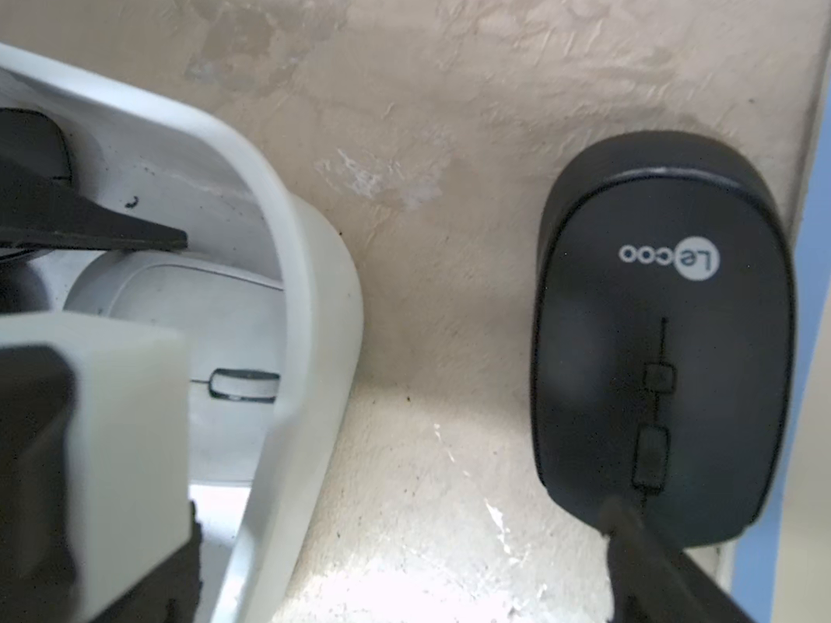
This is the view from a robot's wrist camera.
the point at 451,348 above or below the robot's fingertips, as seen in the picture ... above
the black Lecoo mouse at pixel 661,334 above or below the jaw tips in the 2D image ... above
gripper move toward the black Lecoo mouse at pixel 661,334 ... 0.06 meters to the right, 0.02 meters up, 0.04 meters forward
